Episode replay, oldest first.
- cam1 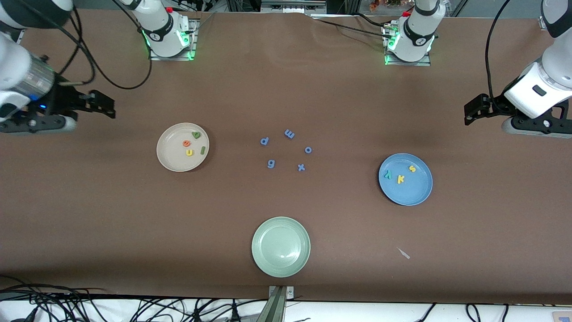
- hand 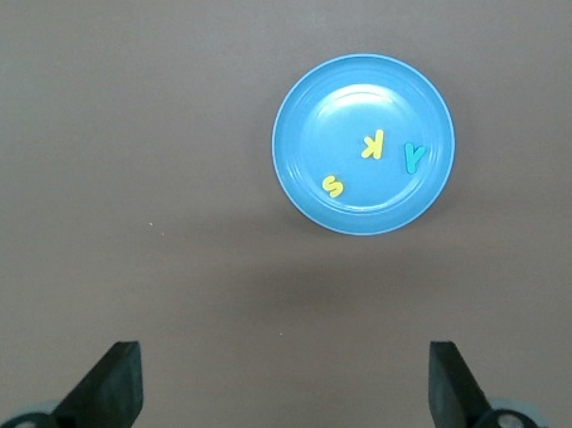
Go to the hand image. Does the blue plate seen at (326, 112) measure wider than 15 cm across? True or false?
true
